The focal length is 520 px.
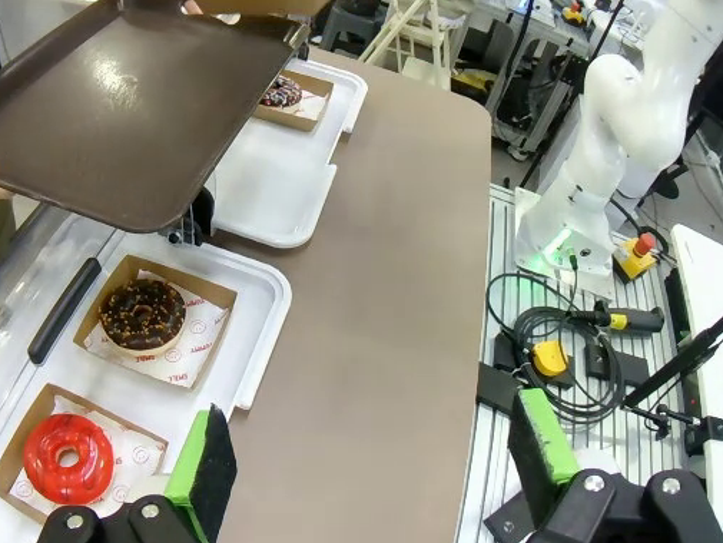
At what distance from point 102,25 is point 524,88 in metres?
2.442

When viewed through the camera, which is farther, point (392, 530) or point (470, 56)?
point (470, 56)

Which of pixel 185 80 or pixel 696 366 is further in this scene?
pixel 696 366

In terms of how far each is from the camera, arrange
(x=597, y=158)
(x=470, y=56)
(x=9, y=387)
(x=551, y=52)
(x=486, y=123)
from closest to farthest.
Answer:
(x=9, y=387)
(x=597, y=158)
(x=486, y=123)
(x=551, y=52)
(x=470, y=56)

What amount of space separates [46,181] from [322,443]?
14.68 inches

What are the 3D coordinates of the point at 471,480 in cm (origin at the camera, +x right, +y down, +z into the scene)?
(16.1, 29.8, 69.4)

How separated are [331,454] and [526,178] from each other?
2.188 metres

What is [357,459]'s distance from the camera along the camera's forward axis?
1.723 feet

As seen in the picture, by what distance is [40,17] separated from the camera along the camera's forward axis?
1.066 m

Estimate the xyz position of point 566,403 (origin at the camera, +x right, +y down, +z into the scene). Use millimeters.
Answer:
(328, 210, 770)

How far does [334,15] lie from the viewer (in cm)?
229.0

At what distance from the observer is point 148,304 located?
1.748ft

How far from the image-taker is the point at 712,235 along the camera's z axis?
2.529 meters

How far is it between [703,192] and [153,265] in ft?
10.964

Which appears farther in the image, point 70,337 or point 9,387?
point 70,337

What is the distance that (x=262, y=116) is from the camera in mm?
800

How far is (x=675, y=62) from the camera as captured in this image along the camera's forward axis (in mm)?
631

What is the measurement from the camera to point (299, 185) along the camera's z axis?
0.734 m

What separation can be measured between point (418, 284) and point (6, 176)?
1.664 ft

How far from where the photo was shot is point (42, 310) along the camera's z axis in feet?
1.683

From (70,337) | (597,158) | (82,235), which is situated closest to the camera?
(70,337)

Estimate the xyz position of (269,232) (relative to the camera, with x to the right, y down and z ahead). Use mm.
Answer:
(-119, -50, 668)

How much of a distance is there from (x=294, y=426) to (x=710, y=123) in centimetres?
402.7
